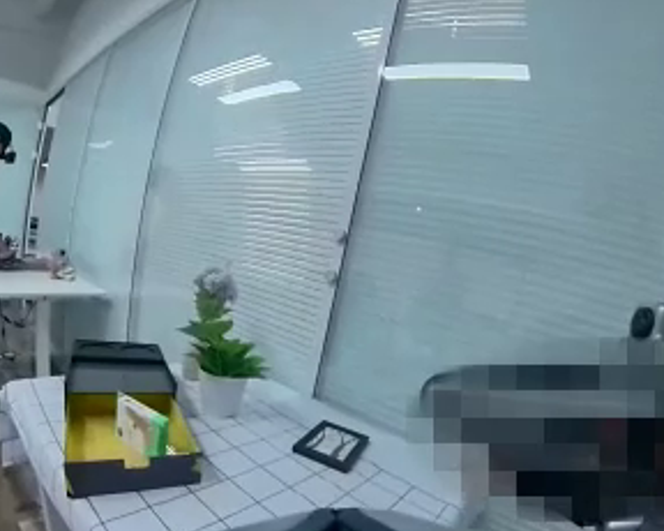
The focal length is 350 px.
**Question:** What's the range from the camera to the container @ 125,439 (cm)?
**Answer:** Its depth is about 46.8 cm.

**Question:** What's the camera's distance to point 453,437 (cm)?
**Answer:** It's about 13.2 cm away.

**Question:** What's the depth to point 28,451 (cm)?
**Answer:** I'd say 42.7 cm.

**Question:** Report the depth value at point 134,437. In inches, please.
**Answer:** It's about 18.1 in away.

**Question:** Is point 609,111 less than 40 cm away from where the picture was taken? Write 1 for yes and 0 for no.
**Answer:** 0

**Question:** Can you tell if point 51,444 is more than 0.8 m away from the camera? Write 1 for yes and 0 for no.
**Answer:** 0

